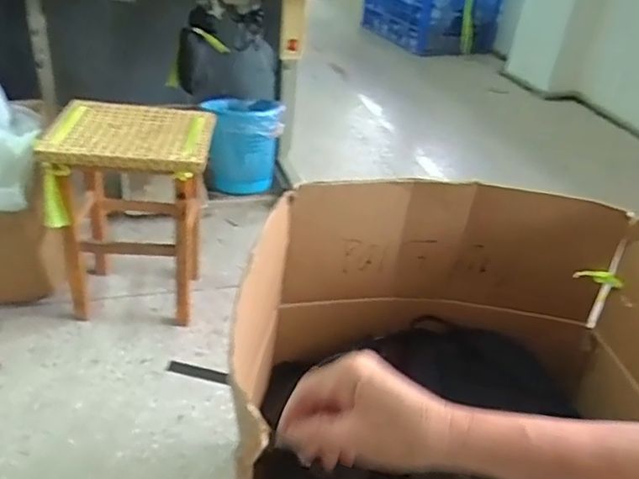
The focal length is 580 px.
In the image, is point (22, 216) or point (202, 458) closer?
point (202, 458)

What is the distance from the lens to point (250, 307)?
3.343 ft

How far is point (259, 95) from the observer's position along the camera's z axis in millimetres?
2092

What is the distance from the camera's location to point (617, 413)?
108.7cm

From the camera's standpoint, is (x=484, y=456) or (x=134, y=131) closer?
(x=484, y=456)

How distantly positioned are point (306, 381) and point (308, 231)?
0.595 metres

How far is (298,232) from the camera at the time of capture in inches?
38.24

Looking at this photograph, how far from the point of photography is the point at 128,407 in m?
1.288

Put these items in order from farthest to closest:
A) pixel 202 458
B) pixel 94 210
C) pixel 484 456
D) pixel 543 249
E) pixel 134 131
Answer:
pixel 94 210 > pixel 134 131 > pixel 202 458 > pixel 543 249 > pixel 484 456

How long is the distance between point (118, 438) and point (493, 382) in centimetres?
77.1

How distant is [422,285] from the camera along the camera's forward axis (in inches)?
43.17

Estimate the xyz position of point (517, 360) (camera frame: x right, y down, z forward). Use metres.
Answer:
(0.379, 0.231, 1.118)

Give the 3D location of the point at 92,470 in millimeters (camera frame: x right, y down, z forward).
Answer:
(-450, 459, 1163)

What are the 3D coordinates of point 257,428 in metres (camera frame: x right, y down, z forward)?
(-0.056, 0.172, 0.530)

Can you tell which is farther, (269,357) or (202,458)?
(202,458)

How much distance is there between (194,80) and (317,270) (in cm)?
102.6

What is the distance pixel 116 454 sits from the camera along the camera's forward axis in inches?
46.83

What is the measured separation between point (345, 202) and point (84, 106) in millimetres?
811

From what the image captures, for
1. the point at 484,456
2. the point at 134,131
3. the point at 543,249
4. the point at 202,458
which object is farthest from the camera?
the point at 134,131

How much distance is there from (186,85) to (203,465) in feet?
3.730

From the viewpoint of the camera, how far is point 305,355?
3.810 feet

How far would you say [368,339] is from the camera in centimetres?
112.4

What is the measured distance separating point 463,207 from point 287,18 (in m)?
0.983
